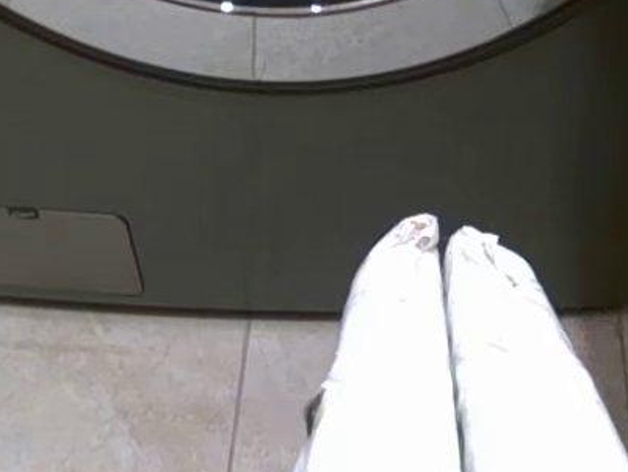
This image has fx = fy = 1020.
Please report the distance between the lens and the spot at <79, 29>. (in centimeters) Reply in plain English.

The spot at <79, 29> is at a depth of 63.8 centimeters.

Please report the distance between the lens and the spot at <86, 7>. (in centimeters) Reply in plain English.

The spot at <86, 7> is at a depth of 62.6 centimeters.

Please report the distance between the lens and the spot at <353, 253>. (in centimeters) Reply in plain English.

The spot at <353, 253> is at a depth of 81.8 centimeters.

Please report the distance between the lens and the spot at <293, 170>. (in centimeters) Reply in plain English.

The spot at <293, 170> is at a depth of 74.3 centimeters.

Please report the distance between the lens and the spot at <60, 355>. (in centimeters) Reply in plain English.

The spot at <60, 355> is at a depth of 88.7 centimeters.

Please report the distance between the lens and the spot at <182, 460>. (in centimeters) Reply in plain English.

The spot at <182, 460> is at a depth of 83.0 centimeters.

